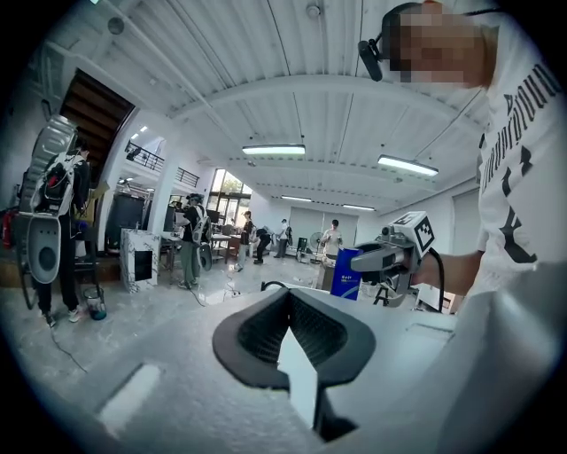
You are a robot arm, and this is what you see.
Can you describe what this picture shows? A fisheye view from a gripper shows a bright, white-ceilinged indoor workspace with several people in the background and, on the right, a person with a blurred face holding a gripper device next to a blue object.
Looking at this photo, is point (x=244, y=293) farther from the camera than the point at (x=345, y=273)? Yes or no? Yes.
Point (x=228, y=183) — depth in m? 4.85 m.
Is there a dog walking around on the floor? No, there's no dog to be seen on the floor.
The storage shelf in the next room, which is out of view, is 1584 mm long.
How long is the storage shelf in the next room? The storage shelf in the next room is 1584 mm long.
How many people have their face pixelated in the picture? Just one.
